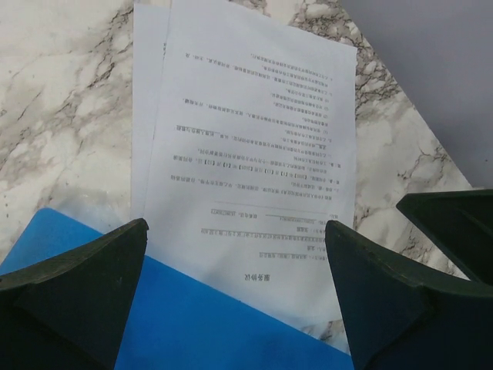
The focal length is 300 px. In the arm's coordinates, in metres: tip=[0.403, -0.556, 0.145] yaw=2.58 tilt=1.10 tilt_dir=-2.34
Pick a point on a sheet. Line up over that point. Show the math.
Sheet: at (252, 169)
Going straight down, the gripper lands at: (188, 235)
Gap right in the image ≈ 0.057 m
Gap up in the image ≈ 0.062 m
Image right, in the arm's axes = (cos(yaw), sin(yaw)) = (cos(2.58), sin(2.58)) = (-0.846, 0.533)
Image up, in the arm's axes = (-sin(yaw), cos(yaw)) = (-0.533, -0.846)
Move = gap right * image right + gap up * image up = 0.057 * (-0.846, 0.533) + 0.062 * (-0.533, -0.846) = (-0.081, -0.022) m
New position = tip + move = (0.403, -0.556) + (-0.081, -0.022) = (0.322, -0.578) m
Length of the move = sqrt((-0.081)^2 + (-0.022)^2) = 0.084 m
Lined up before moving (within 0.02 m)? 0.084 >= 0.02, so no
